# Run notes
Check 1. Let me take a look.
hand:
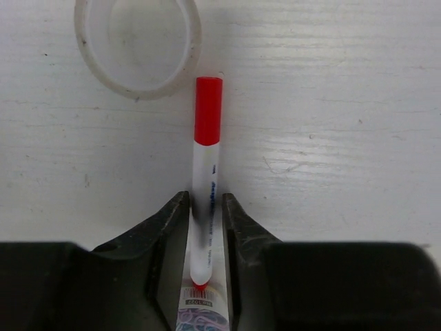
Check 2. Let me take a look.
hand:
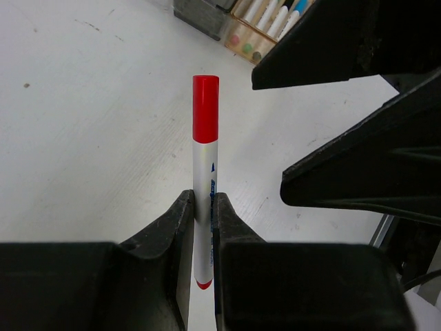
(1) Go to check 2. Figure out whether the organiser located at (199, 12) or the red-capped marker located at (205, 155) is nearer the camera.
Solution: red-capped marker
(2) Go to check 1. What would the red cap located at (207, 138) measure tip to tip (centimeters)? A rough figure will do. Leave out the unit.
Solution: 3
